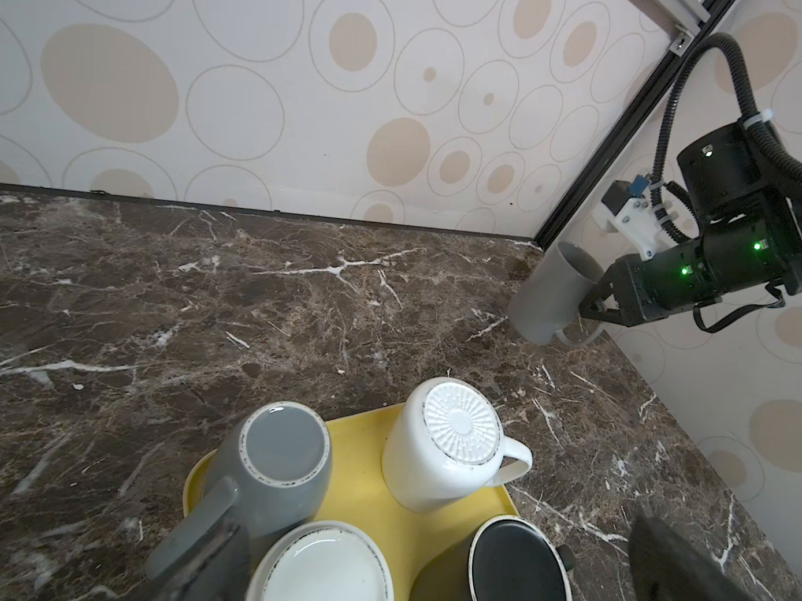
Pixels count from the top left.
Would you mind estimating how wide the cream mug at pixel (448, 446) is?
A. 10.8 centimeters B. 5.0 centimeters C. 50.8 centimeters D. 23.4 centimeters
A
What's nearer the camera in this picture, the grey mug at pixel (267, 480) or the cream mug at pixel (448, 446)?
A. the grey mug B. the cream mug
A
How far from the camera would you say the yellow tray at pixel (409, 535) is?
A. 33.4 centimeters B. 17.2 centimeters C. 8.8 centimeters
A
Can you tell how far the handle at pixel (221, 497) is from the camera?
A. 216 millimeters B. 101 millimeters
A
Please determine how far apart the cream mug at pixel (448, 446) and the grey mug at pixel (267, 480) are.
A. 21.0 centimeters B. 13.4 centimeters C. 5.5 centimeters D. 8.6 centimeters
B
